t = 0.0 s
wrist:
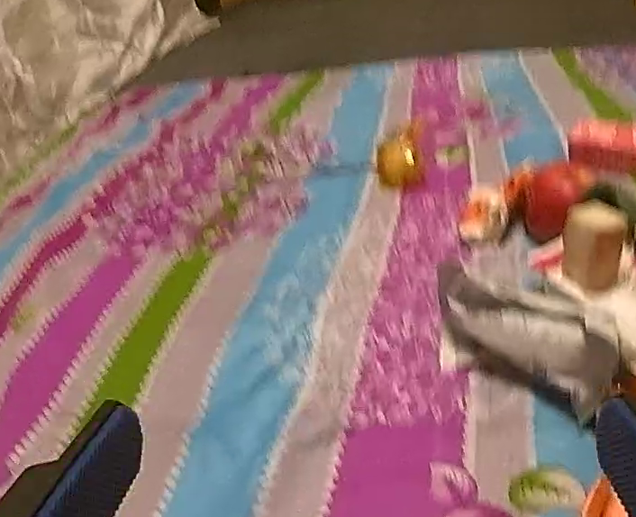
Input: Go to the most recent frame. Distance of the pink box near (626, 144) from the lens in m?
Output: 0.522 m
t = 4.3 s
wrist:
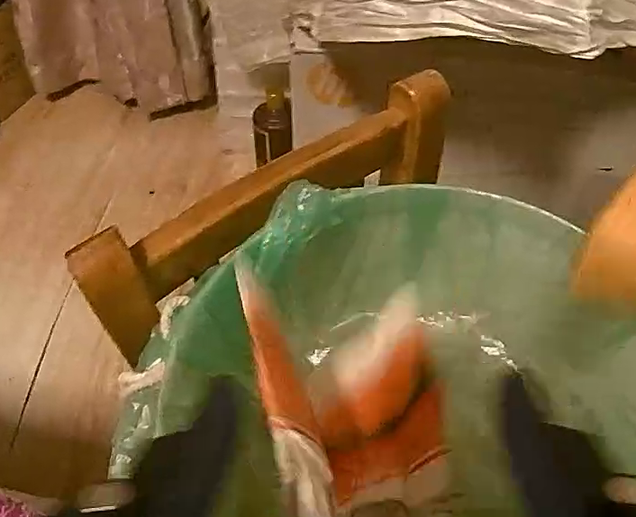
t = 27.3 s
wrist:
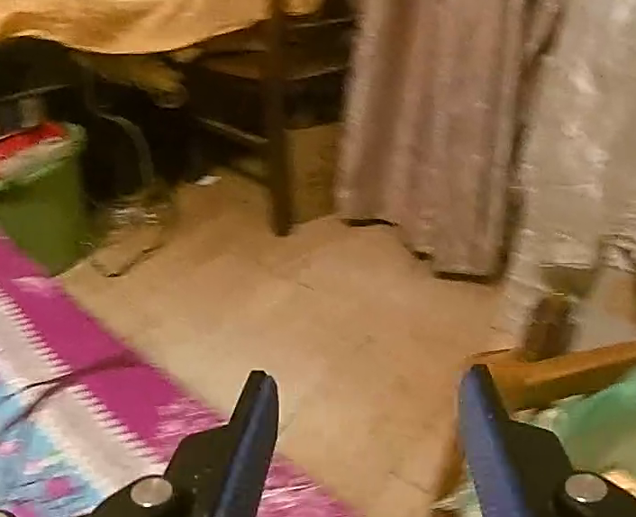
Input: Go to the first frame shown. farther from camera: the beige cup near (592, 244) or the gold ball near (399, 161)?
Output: the gold ball
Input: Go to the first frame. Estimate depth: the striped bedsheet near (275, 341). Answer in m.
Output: 0.416 m
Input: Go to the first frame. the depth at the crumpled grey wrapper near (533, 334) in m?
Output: 0.310 m
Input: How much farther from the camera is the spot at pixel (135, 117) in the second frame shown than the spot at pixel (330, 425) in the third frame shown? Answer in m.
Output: 0.188 m
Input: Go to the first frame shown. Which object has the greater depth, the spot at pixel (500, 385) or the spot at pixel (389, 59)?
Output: the spot at pixel (389, 59)
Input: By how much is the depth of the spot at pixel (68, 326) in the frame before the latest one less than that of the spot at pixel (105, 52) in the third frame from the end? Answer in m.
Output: 0.553 m
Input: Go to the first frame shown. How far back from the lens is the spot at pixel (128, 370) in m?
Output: 0.419 m
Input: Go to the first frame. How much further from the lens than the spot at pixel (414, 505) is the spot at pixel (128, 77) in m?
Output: 1.068 m
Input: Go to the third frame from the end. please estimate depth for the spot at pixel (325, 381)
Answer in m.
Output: 0.371 m
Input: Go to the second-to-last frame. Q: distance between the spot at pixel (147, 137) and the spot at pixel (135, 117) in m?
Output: 0.081 m
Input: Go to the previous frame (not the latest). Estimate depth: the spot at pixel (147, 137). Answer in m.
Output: 1.142 m
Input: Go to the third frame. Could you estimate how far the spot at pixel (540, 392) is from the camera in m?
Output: 0.370 m
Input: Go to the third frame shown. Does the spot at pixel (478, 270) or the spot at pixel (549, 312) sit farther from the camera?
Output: the spot at pixel (478, 270)
